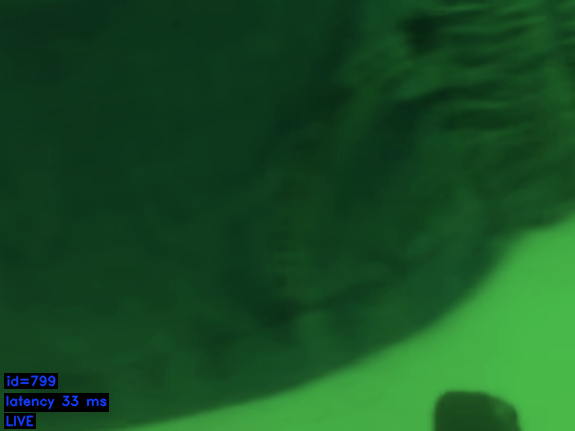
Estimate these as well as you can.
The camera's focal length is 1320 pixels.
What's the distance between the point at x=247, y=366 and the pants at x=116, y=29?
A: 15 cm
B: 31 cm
A
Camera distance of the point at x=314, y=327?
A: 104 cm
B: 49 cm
B
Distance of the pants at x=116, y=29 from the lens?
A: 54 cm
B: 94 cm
A
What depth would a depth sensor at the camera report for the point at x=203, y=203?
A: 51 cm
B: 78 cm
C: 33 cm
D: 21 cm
A
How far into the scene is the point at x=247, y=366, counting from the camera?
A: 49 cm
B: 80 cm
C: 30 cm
A
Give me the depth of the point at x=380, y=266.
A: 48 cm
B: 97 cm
A
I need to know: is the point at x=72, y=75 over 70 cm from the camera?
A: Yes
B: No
B
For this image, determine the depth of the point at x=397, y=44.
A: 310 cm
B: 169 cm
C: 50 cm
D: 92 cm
C
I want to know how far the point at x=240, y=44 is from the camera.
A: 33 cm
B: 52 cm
B
